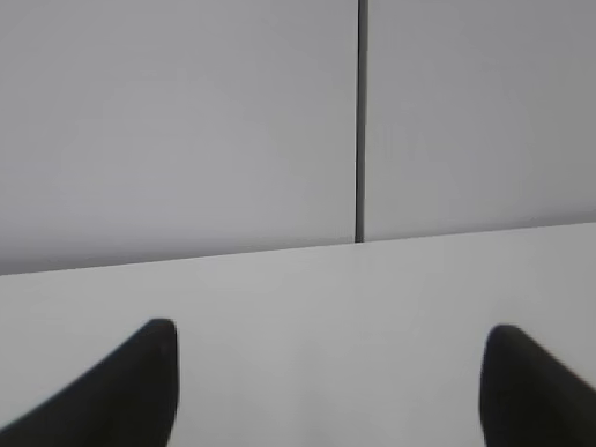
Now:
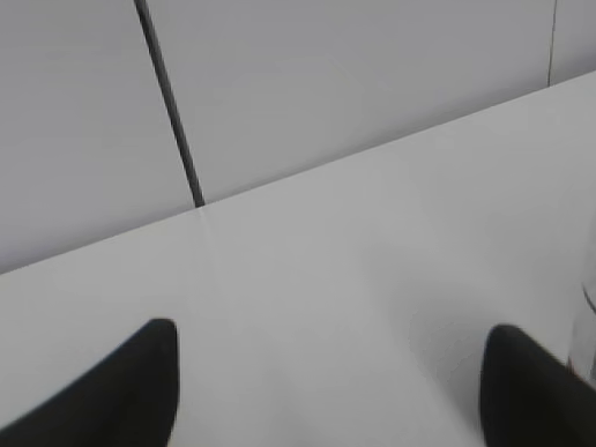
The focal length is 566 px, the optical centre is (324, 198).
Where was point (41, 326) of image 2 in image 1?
[202, 309]
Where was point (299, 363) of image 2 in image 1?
[424, 414]
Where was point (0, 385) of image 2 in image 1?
hidden
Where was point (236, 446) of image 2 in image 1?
out of view
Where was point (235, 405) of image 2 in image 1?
[359, 434]
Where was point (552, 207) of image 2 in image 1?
out of view
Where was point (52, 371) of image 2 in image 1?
[207, 352]
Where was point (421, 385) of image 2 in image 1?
out of view
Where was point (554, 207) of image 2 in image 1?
out of view
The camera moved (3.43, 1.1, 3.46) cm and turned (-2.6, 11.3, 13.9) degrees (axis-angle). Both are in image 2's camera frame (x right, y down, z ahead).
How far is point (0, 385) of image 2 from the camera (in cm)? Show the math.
In image 1: hidden, so can't triangulate
Depth: about 35.6 cm
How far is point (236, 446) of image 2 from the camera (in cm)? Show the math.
In image 1: out of view, so can't triangulate
Depth: about 29.6 cm
